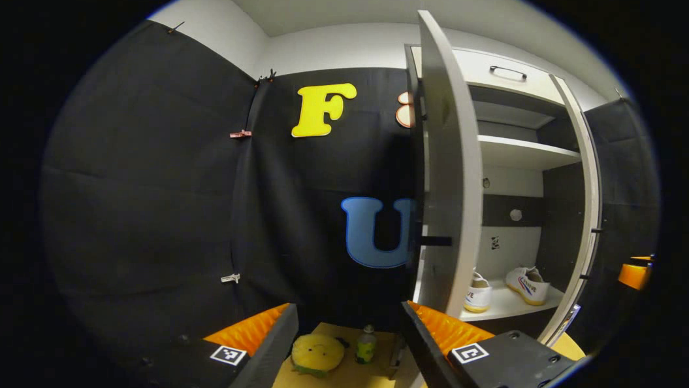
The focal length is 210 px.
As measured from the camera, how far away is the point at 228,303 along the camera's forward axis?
0.697 m

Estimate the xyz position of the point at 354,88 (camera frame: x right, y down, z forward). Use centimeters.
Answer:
(4.5, -58.9, 92.0)

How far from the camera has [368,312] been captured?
2.683ft

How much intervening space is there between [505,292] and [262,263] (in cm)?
94.5

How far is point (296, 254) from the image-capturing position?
87.2 cm

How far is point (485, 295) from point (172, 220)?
3.115ft

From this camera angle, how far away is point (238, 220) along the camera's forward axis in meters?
0.817

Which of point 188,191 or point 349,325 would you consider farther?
point 349,325

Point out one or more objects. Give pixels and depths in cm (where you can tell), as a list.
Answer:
- yellow plush toy (318, 352): 46.4 cm
- small bottle (366, 344): 49.6 cm
- white shoe cabinet (511, 68)

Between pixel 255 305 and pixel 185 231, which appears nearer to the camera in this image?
pixel 185 231

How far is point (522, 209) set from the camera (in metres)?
0.537

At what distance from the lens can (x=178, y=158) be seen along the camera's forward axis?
561 mm

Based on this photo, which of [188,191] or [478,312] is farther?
[188,191]

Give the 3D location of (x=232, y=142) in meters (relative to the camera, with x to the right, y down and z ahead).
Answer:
(-0.498, -0.267, 0.822)

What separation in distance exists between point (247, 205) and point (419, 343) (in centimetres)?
89.0

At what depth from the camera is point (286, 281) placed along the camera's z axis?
86.4cm

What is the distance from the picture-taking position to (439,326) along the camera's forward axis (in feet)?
0.294

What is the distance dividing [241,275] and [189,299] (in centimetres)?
30.1
